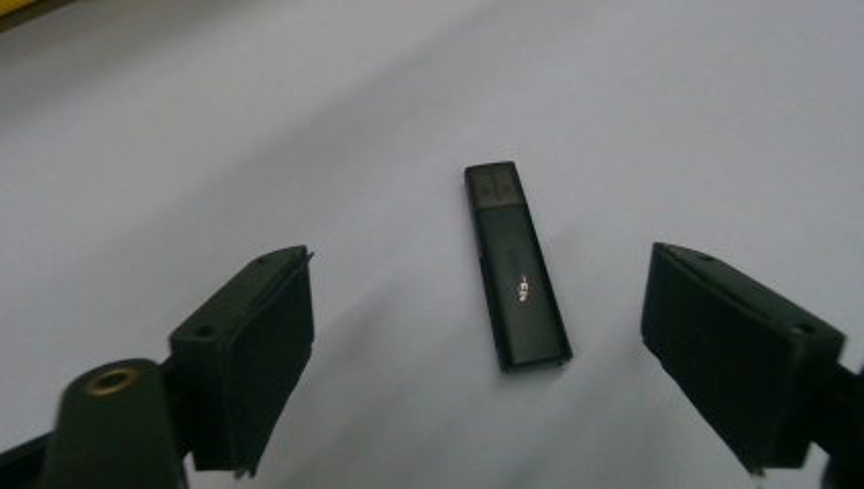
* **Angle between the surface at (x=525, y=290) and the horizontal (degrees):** 2
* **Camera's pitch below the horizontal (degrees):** 65
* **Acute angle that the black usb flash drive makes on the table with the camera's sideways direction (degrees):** 80
